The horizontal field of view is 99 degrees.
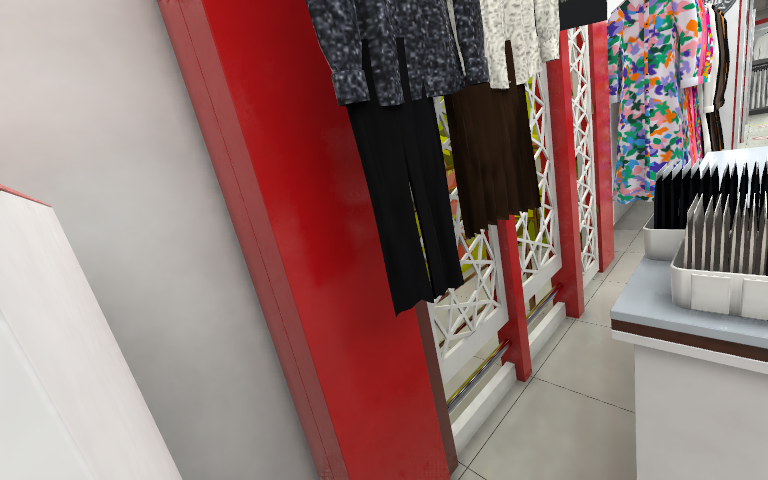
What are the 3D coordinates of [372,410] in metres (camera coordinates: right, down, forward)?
(-0.031, 0.462, 0.898)

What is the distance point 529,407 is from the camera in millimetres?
1404

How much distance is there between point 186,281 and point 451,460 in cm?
107.3

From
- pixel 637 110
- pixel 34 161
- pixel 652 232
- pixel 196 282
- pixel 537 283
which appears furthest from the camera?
pixel 637 110

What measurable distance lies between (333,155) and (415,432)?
0.859 metres

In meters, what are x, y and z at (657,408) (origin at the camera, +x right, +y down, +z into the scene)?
(0.507, 0.312, 0.614)

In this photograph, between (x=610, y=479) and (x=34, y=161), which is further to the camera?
(x=610, y=479)

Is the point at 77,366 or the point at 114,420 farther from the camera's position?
the point at 114,420

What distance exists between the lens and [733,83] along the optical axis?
3385 mm

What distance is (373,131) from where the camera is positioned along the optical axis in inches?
24.62

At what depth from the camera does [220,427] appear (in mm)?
864

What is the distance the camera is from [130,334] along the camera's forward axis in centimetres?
72.6

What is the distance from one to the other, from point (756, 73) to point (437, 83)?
497.55 inches

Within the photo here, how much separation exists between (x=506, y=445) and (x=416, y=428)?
0.477 m

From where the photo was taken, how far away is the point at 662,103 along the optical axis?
220.1 centimetres

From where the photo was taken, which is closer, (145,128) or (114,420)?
(114,420)

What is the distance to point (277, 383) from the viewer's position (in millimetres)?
965

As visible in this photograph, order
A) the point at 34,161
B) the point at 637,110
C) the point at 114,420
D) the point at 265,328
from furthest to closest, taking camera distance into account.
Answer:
the point at 637,110, the point at 265,328, the point at 34,161, the point at 114,420

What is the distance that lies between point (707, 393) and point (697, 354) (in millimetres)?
87

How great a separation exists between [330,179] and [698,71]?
2.829 metres

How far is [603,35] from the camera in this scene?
2.112 m

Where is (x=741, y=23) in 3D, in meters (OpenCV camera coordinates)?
(3.495, -2.116, 3.237)

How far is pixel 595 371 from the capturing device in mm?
1516
